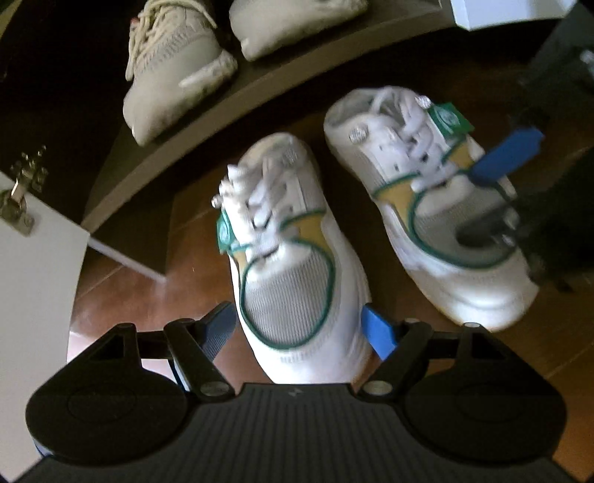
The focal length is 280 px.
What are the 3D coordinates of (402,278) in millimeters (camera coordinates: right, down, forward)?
(79, 23, 195)

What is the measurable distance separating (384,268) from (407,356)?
0.135m

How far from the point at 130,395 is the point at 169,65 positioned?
0.601 feet

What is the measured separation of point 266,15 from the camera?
0.383 ft

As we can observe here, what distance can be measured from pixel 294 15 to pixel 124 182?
0.182 meters

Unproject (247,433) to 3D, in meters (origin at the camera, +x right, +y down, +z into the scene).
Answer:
(-0.010, 0.037, 0.046)

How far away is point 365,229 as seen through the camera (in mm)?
223

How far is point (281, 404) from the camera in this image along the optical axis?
55 millimetres

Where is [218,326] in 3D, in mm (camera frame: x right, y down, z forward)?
(-35, 35, 116)

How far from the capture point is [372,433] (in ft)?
0.149

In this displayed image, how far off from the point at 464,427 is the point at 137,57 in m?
0.268

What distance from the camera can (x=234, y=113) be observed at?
0.164 meters

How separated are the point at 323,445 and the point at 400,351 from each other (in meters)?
0.044

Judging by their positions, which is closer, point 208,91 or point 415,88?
point 208,91

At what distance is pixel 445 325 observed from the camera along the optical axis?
0.166 m

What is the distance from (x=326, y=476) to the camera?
36mm

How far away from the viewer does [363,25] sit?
0.126 meters

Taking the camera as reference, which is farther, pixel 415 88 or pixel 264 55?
pixel 415 88

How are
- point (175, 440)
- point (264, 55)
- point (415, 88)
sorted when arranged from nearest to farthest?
point (175, 440)
point (264, 55)
point (415, 88)

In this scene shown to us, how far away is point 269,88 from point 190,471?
0.183 m

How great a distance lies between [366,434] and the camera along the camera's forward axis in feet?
0.149

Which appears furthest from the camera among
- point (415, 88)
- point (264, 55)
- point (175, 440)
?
point (415, 88)

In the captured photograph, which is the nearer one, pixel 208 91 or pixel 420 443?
pixel 420 443
